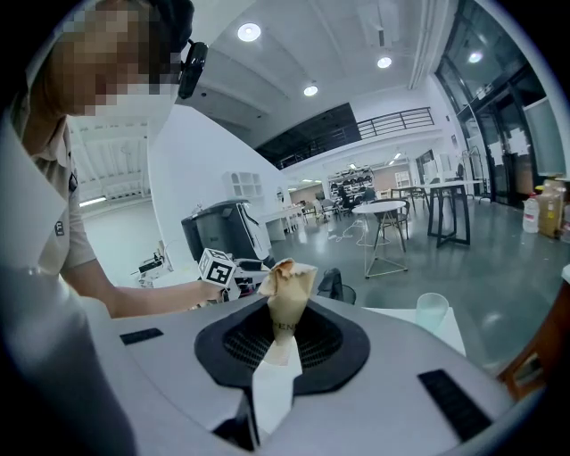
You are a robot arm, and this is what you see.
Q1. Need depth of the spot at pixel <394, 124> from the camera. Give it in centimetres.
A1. roughly 358.2 centimetres

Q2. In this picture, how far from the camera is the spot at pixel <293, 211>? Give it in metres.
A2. roughly 4.310 metres

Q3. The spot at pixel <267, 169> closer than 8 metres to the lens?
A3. yes

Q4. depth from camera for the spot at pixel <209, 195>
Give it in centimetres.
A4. roughly 249.2 centimetres

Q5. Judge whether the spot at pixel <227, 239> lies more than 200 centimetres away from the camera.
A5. no

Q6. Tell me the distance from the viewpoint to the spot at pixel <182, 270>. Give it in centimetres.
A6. roughly 126.0 centimetres

